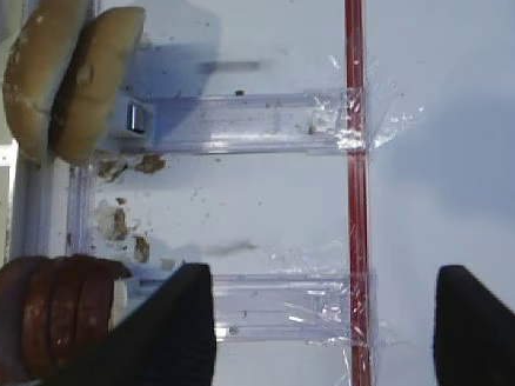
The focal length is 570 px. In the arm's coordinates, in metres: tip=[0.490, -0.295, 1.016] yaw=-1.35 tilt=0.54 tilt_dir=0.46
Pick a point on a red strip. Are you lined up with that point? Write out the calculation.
Red strip: pixel (362, 359)
Spot straight below the gripper: (372, 263)
Offset right in the image ≈ -0.007 m
Offset up in the image ≈ -0.052 m
Image right, in the arm's axes = (cos(yaw), sin(yaw)) = (cos(-1.35), sin(-1.35)) = (0.219, -0.976)
Image up, in the arm's axes = (-sin(yaw), cos(yaw)) = (0.976, 0.219)
Move = offset right × image right + offset up × image up = -0.007 × (0.219, -0.976) + (-0.052) × (0.976, 0.219) = (-0.052, -0.005) m
Goal = tip + move = (0.490, -0.295) + (-0.052, -0.005) = (0.438, -0.300) m
Length of the move = √((-0.052)² + (-0.005)²) = 0.052 m
Lined up (within 0.02 m)? 0.052 ≥ 0.02, so no
